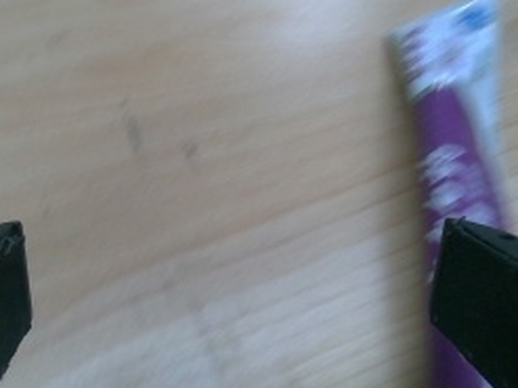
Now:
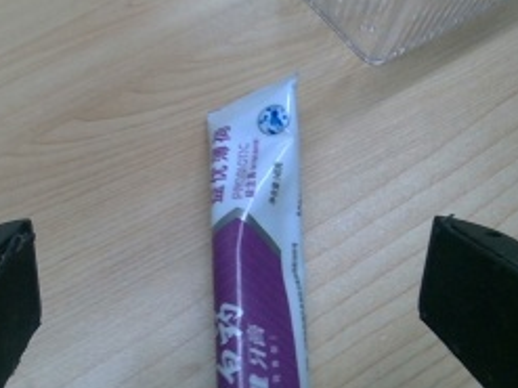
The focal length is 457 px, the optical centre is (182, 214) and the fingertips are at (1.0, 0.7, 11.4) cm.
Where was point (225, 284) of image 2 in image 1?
[432, 137]
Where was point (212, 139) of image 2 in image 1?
[401, 41]
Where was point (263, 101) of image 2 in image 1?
[460, 7]
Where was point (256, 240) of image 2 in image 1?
[461, 107]
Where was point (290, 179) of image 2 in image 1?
[492, 66]
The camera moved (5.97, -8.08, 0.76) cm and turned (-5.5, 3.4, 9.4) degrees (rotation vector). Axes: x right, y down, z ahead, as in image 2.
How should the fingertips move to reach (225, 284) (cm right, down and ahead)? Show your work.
In image 1: (432, 137)
Lens distortion: small
With the camera's turn undone = (432, 137) rotated by (5.5, -3.4, -9.4) degrees = (384, 56)
Parallax in y = 56 - 284 = -228 px
Pixels from centre = 56 - 214 = -158 px
Depth = (focal length * move down - pixels from centre * move ahead) / parallax = (457 * (-8.08) - (-158) * 0.76) / (-228) = (-3692.56 - (-120.08)) / (-228) = -3572.48 / (-228) = 15.7 cm
Right of the camera = (x - centre x) * depth / focal length = (225 - 182) * 15.7 / 457 = 1.5 cm
Down from the camera = (y - centre y) * depth / focal length = (284 - 214) * 15.7 / 457 = 2.4 cm
From the fingertips = (right, down, depth) - fingertips = (1.5, 2.4, 15.7) - (1.0, 0.7, 11.4) = (0.5, 1.7, 4.3) cm
If I closed now, would that point be between the fingertips? no
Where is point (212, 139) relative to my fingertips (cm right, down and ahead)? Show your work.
In image 1: (401, 41)
Lens distortion: small
With the camera's turn undone = (401, 41) rotated by (5.5, -3.4, -9.4) degrees = (343, -39)
Parallax in y = -39 - 139 = -178 px
Pixels from centre = -39 - 214 = -253 px
Depth = (focal length * move down - pixels from centre * move ahead) / parallax = (457 * (-8.08) - (-253) * 0.76) / (-178) = (-3692.56 - (-192.28)) / (-178) = -3500.28 / (-178) = 19.7 cm
Right of the camera = (x - centre x) * depth / focal length = (212 - 182) * 19.7 / 457 = 1.3 cm
Down from the camera = (y - centre y) * depth / focal length = (139 - 214) * 19.7 / 457 = -3.2 cm
From the fingertips = (right, down, depth) - fingertips = (1.3, -3.2, 19.7) - (1.0, 0.7, 11.4) = (0.3, -3.9, 8.3) cm
If I closed now, would that point be between the fingertips? no
